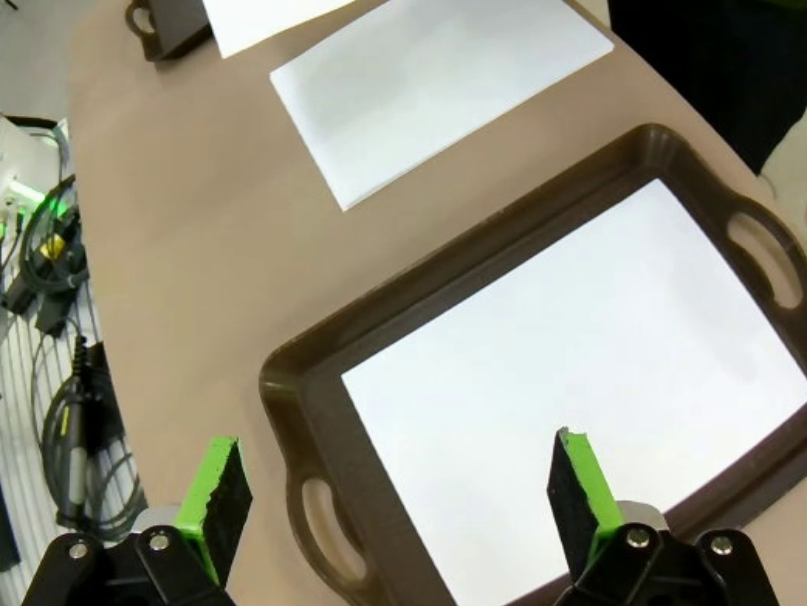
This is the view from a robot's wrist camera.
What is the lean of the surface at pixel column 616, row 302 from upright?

89°

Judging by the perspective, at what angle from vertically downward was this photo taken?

25°

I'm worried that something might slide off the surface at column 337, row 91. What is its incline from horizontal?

0°

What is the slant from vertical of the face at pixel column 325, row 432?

90°

